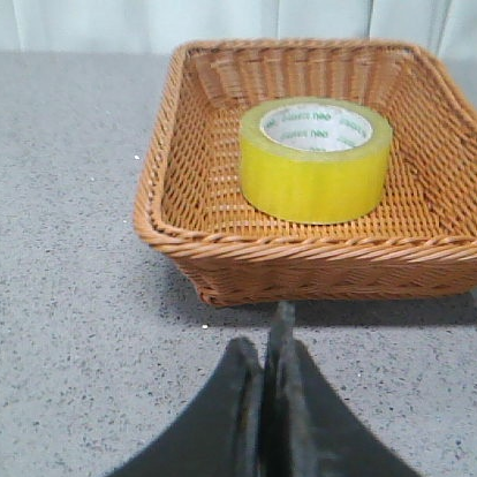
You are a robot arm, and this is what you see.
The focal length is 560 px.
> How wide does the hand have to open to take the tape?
It's about 102 mm across.
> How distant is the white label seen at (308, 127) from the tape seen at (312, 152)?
Best guess: 81 mm.
